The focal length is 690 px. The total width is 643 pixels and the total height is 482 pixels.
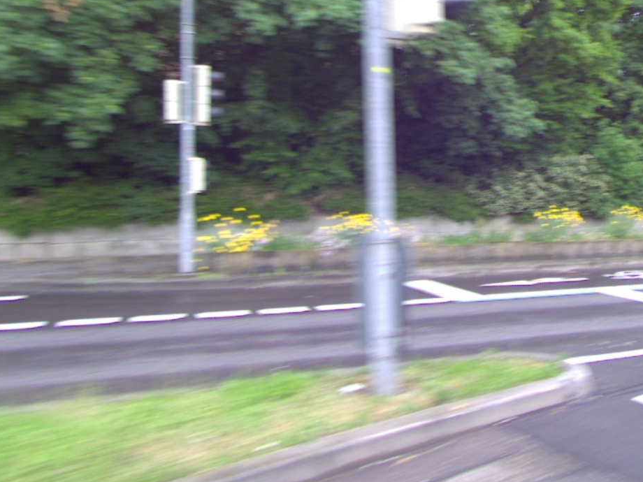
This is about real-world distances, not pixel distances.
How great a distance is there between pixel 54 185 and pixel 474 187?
30.2ft

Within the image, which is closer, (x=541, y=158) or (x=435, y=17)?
(x=435, y=17)

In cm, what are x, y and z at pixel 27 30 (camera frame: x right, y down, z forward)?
(-396, -279, 999)

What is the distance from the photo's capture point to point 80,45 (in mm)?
11293

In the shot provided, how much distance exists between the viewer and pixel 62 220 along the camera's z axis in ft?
43.5

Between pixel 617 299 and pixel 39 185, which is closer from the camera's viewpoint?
pixel 617 299

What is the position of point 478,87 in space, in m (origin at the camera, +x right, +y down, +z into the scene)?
(3.28, -3.07, 14.02)

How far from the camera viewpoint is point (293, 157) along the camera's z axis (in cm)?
1514

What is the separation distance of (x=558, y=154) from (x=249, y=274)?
9.44 metres

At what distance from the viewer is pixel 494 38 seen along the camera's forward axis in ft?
42.0

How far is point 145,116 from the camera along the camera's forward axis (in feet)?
40.6

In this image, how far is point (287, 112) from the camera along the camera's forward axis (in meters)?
14.4

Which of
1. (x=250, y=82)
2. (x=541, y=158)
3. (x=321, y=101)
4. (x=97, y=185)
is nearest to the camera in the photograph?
(x=250, y=82)

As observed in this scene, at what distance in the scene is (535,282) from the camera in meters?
10.4

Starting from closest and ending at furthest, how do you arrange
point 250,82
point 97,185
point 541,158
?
1. point 250,82
2. point 97,185
3. point 541,158

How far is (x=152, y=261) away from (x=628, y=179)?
39.1ft

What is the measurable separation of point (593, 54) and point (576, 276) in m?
7.58

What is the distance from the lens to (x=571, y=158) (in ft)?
53.1

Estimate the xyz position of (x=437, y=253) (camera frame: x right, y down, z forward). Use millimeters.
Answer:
(2000, 212, 11791)

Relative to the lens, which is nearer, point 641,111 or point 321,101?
point 321,101

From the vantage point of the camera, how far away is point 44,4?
1006 centimetres

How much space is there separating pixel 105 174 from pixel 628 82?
1329cm

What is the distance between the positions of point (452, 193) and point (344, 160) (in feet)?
9.11
